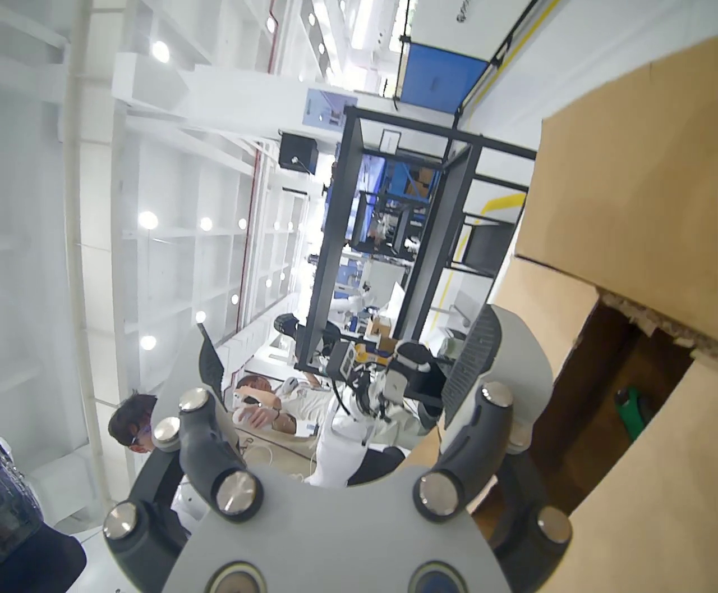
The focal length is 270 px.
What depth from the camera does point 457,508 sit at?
2.11 inches

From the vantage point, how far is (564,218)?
0.185 metres

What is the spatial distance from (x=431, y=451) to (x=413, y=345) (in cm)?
16.1

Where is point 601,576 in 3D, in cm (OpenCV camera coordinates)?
(11.7, 12.9, 11.1)

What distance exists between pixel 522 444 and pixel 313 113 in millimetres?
3654

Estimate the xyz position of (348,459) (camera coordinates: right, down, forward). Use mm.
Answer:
(-10, 350, 593)

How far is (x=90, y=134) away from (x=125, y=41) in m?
1.074

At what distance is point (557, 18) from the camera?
5.562 feet

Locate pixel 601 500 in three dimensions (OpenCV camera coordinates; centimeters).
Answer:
(12.6, 10.2, 12.8)

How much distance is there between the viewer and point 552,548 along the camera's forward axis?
5.9 cm

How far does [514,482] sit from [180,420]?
9.4 centimetres

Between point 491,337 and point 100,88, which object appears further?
point 100,88

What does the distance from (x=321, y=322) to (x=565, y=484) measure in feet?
2.435

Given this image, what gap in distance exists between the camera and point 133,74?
2.279 m

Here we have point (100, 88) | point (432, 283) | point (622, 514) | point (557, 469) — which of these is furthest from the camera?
point (100, 88)

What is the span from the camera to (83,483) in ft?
9.910

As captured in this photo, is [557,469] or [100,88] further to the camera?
[100,88]

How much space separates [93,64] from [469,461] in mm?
4215

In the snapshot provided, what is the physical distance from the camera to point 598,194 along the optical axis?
0.151 meters

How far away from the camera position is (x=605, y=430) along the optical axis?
27.8cm

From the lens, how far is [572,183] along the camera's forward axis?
175mm

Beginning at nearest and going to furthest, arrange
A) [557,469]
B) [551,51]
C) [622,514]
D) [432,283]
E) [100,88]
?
[622,514] → [557,469] → [432,283] → [551,51] → [100,88]

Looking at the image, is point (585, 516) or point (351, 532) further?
point (585, 516)
